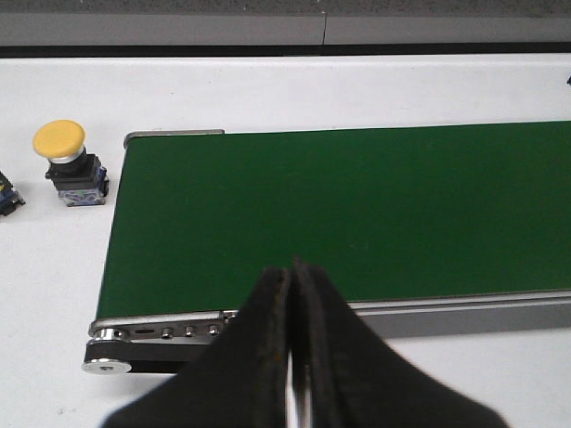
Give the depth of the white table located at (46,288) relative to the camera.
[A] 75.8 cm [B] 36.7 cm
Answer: B
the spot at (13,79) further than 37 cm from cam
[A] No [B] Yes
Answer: B
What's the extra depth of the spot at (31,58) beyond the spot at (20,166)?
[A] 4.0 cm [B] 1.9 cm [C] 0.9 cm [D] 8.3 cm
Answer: D
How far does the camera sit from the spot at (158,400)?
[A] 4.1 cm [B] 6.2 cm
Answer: B
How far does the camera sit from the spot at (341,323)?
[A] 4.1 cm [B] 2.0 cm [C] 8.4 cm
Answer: C
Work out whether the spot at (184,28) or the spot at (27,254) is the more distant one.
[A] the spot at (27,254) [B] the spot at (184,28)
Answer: B
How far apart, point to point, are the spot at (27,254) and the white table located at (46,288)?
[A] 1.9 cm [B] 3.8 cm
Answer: B
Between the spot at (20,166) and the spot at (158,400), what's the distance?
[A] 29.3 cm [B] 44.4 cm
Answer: B
